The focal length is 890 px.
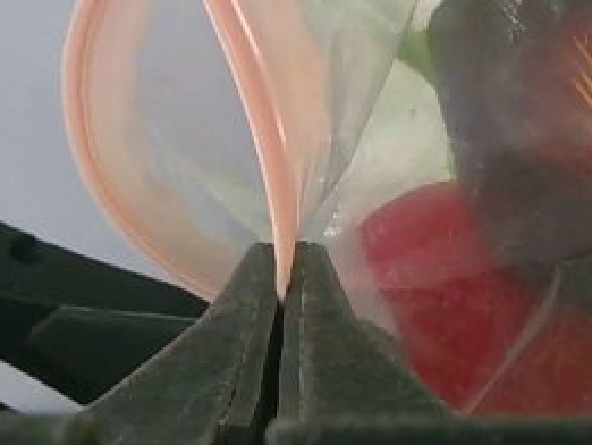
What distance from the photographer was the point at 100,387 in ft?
0.660

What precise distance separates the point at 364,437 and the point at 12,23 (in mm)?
647

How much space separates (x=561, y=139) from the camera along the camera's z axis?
0.538 feet

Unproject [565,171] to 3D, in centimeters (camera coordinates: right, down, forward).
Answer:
(5.1, -1.0, 16.5)

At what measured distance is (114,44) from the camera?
168 mm

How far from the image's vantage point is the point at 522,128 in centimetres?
16.5

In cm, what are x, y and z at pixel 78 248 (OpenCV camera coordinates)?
(-16.2, 1.8, 67.5)

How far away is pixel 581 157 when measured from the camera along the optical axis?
0.164m

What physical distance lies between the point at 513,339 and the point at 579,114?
0.043 metres

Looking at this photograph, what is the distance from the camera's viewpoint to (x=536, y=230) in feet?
0.547

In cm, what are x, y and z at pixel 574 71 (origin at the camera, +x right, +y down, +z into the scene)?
(5.2, -2.8, 16.2)

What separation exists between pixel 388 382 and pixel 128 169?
0.097m

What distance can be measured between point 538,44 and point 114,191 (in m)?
0.085

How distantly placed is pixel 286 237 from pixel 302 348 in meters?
0.039

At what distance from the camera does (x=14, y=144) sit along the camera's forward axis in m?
0.647

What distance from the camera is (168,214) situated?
175mm

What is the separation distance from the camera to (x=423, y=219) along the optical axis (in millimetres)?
165

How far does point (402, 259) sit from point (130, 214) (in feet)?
0.175
